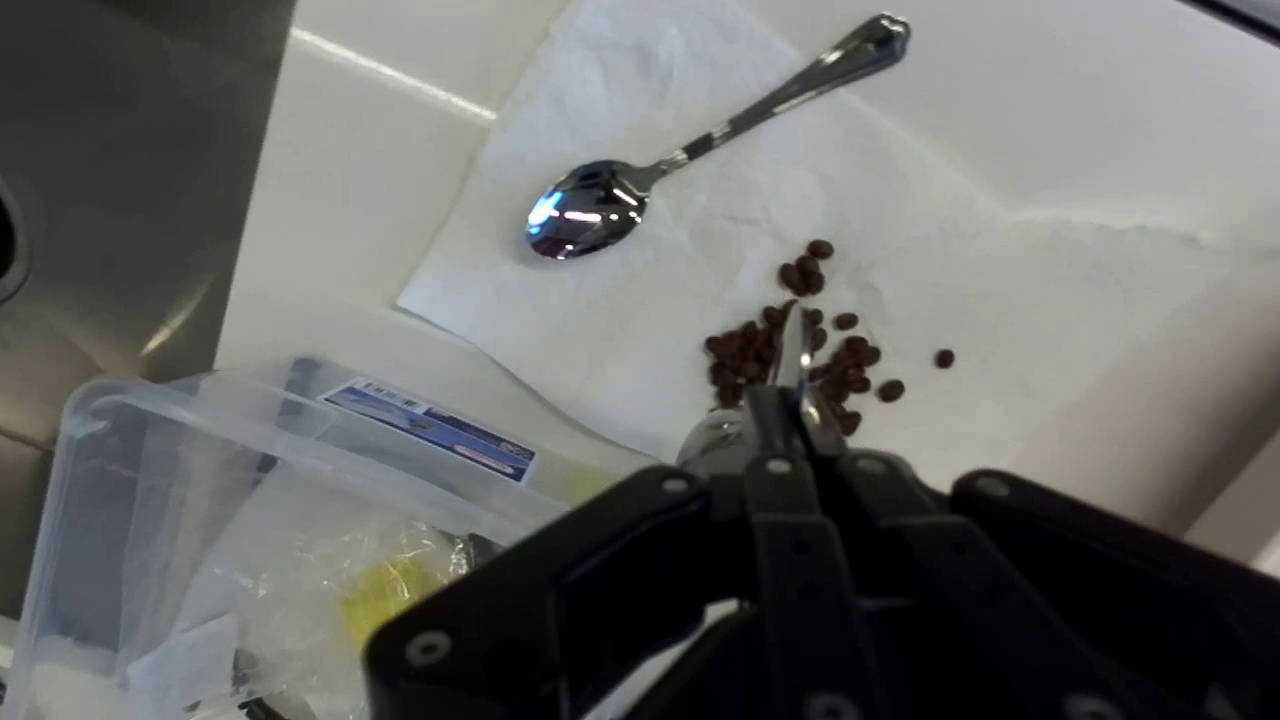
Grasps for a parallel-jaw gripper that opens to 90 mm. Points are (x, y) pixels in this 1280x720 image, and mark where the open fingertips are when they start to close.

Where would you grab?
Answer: [[555, 130], [611, 283]]

